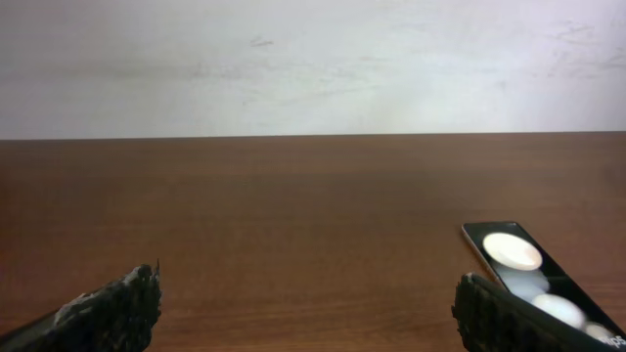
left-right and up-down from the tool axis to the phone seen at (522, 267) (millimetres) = 216 to the right and 155 down
